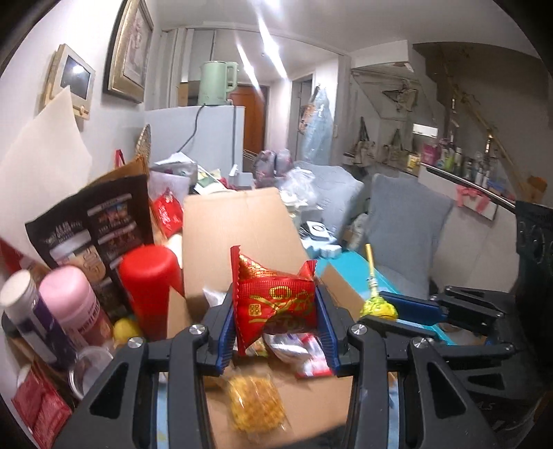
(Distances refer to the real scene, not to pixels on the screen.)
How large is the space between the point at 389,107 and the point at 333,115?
79.9 centimetres

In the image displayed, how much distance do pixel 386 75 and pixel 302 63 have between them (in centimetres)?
110.1

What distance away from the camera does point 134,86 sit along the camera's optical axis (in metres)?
0.605

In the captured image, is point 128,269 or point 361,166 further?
point 361,166

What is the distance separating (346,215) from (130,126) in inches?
42.18

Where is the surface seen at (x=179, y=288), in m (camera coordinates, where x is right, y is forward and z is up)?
(-0.149, 0.297, -0.086)

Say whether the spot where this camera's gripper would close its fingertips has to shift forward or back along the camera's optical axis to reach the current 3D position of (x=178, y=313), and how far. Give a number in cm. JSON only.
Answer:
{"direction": "forward", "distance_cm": 12.5}

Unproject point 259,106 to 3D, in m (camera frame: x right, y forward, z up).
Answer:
(-0.299, 3.441, 2.357)

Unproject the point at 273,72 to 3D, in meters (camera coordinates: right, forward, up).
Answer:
(-0.019, 2.627, 2.538)

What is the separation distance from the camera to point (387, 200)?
0.921 m

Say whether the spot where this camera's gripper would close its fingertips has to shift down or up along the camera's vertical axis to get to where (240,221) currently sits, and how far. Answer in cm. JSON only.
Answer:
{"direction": "up", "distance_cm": 5.9}

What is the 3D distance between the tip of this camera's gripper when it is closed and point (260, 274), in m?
0.022

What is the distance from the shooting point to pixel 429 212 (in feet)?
2.706

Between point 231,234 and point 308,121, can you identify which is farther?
point 308,121

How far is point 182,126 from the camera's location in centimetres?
84.0

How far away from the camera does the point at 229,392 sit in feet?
0.653

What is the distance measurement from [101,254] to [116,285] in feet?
0.206

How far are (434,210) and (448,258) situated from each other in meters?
0.843

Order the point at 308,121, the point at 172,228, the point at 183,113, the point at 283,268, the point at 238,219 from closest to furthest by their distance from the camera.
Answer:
the point at 283,268 < the point at 238,219 < the point at 172,228 < the point at 183,113 < the point at 308,121

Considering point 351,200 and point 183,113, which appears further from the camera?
point 183,113

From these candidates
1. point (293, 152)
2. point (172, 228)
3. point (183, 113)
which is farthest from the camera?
point (293, 152)

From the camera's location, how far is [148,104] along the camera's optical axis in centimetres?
103.1

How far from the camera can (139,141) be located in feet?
1.497

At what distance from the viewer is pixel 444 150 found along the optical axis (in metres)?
1.252

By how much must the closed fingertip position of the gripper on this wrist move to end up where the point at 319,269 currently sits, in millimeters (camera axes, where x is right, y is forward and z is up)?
(115, 405, -58)

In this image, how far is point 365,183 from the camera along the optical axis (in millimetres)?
2135

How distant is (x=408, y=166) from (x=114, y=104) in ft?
9.623
